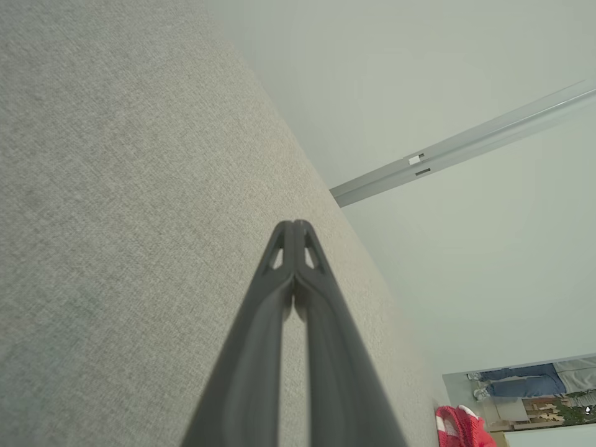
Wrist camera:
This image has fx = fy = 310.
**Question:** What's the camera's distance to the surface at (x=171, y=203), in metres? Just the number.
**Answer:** 0.186

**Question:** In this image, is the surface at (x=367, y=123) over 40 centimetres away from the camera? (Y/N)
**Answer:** Y

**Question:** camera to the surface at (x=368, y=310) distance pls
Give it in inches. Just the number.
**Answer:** 15.8

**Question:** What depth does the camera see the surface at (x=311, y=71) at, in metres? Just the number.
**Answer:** 0.635

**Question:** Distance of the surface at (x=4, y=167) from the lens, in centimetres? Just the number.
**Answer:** 11.8

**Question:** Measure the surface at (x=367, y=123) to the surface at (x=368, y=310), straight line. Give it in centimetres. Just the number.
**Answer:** 45.2

